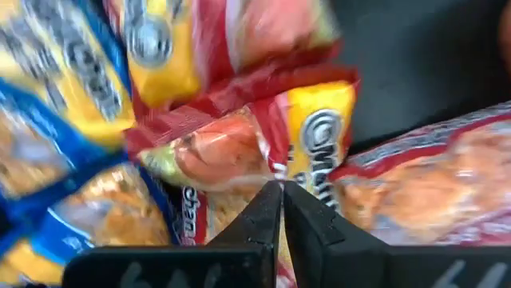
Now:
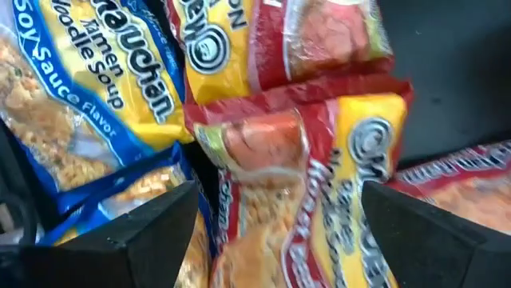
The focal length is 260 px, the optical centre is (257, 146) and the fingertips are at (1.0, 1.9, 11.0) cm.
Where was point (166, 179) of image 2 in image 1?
[120, 179]
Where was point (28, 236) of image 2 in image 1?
out of view
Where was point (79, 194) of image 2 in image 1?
[30, 200]
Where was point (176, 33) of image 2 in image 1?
[114, 25]
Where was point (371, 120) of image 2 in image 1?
[321, 112]
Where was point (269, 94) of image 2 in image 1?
[216, 97]
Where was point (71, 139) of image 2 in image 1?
[14, 144]
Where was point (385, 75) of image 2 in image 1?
[333, 62]
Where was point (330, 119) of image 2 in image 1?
[283, 114]
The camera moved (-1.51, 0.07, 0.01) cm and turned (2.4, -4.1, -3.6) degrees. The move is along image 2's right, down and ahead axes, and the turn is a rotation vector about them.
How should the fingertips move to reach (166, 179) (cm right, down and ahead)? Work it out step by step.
In image 1: (120, 179)
Lens distortion: small
With the camera's turn undone = (120, 179) rotated by (-2.4, 4.1, 3.6) degrees = (140, 181)
Disparity in x = 140 − 166 = -26 px
Pixels from centre = 140 − 257 = -117 px
Depth = (focal length × move right − pixels from centre × move ahead) ÷ disparity = (260 × (-1.51) − (-117) × 0.01) ÷ (-26) = (-392.6 − (-1.17)) ÷ (-26) = -391.43 ÷ (-26) = 15.1 cm
Right of the camera = (x − centre x) × depth ÷ focal length = (166 − 257) × 15.1 ÷ 260 = -5.3 cm
Down from the camera = (y − centre y) × depth ÷ focal length = (179 − 146) × 15.1 ÷ 260 = 1.9 cm
From the fingertips = (right, down, depth) − fingertips = (-5.3, 1.9, 15.1) − (1.0, 1.9, 11.0) = (-6.3, 0.0, 4.1) cm
Would the fingertips close on that exact spot? no
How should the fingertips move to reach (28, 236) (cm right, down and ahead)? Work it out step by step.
In image 1: out of view, so can't triangulate
Estimated depth ≈ 15.5 cm
Right of the camera ≈ -13.9 cm
Down from the camera ≈ 5.4 cm
From the fingertips = (right, down, depth) − fingertips = (-13.9, 5.4, 15.5) − (1.0, 1.9, 11.0) = (-14.9, 3.5, 4.5) cm
Would the fingertips close on that exact spot? no
